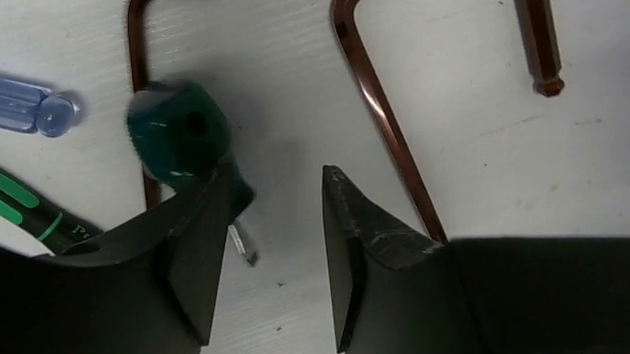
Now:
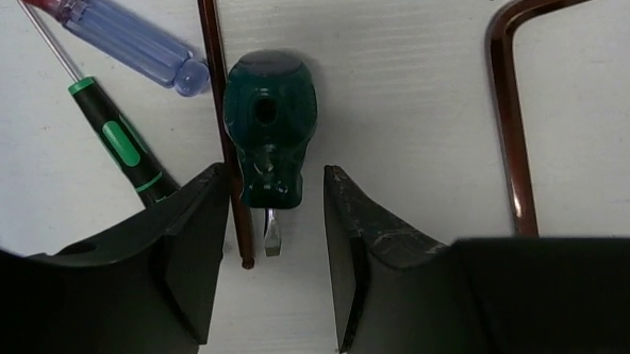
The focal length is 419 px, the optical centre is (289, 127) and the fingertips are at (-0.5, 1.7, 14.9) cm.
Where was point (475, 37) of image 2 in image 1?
[321, 21]
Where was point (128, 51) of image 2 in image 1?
out of view
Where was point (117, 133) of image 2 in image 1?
[4, 181]
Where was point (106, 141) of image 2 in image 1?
out of view
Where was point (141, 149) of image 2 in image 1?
[34, 193]
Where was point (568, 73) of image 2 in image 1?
[412, 36]
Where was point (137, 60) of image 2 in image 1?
out of view
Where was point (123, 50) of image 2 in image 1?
out of view
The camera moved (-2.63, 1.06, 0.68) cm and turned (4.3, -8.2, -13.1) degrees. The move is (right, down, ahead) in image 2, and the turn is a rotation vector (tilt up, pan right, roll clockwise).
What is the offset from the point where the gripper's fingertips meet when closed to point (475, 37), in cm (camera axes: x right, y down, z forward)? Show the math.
Match in image 1: (321, 21)
Lens distortion: small
With the camera's turn undone = (321, 21) rotated by (-4.3, 8.2, 13.1) degrees = (401, 68)
Disparity in x = 401 - 475 = -74 px
Pixels from centre = 401 - 289 = 112 px
Depth = (focal length · move right - pixels from centre · move ahead) / disparity = (419 · (-2.63) - 112 · 0.68) / (-74) = (-1101.97 - 76.16) / (-74) = -1178.13 / (-74) = 15.9 cm
Right of the camera = (x - centre x) · depth / focal length = (475 - 289) · 15.9 / 419 = 7.1 cm
Down from the camera = (y - centre y) · depth / focal length = (37 - 127) · 15.9 / 419 = -3.4 cm
Offset = (right, down, depth) - fingertips = (7.1, -3.4, 15.9) - (-0.5, 1.7, 14.9) = (7.6, -5.1, 1.0) cm
Between the fingers? no
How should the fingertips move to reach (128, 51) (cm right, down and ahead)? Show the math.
Match in image 1: out of view, so can't triangulate
Depth by eye ≈ 15.3 cm
Right of the camera = (x - centre x) · depth / focal length = (128 - 289) · 15.3 / 419 = -5.9 cm
Down from the camera = (y - centre y) · depth / focal length = (51 - 127) · 15.3 / 419 = -2.8 cm
Offset = (right, down, depth) - fingertips = (-5.9, -2.8, 15.3) - (-0.5, 1.7, 14.9) = (-5.4, -4.5, 0.4) cm
Between the fingers? no
